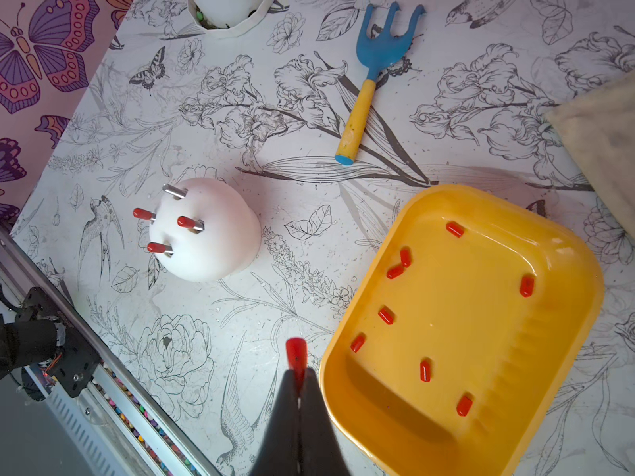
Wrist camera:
**Question:** Please tell me the depth of the spot at <343, 162> as seen from the camera. Measure in cm.
**Answer:** about 34.5 cm

**Question:** How far does the camera sit from the spot at <138, 48> in cm?
**Answer:** about 46.9 cm

**Question:** What's the distance from my viewpoint to the spot at <408, 55> in cm?
**Answer:** about 35.7 cm

**Question:** When you look at this photo, can you tell me which of the two, the spot at <229, 16> or the spot at <432, 93>, is positioned farther away from the camera that took it?
**Answer:** the spot at <229, 16>

